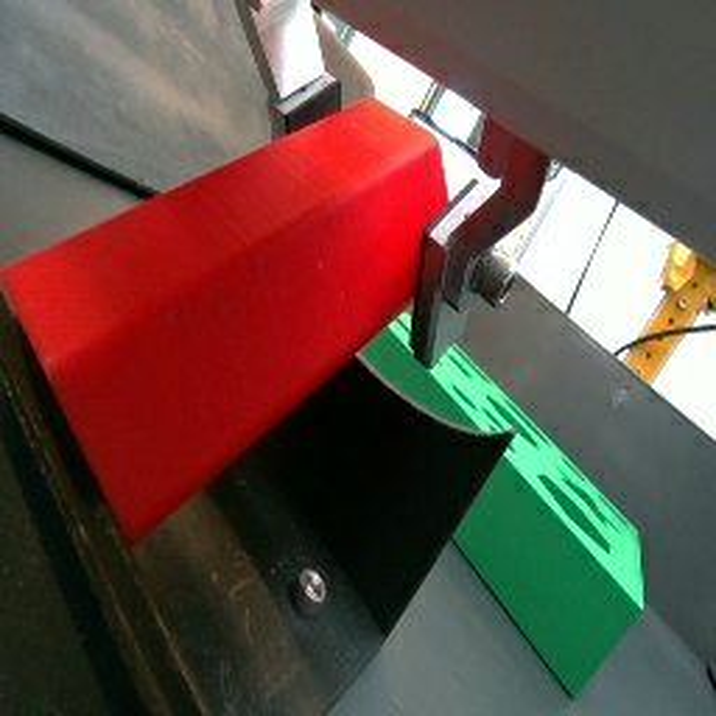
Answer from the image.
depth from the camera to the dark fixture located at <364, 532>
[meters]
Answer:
0.155 m.
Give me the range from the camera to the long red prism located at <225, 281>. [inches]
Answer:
3.5 in.
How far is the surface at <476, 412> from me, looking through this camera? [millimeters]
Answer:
279 mm.
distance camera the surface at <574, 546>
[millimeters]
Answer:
222 mm.
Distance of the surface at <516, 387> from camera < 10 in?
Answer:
No.
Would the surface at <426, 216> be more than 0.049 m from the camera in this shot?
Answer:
Yes.
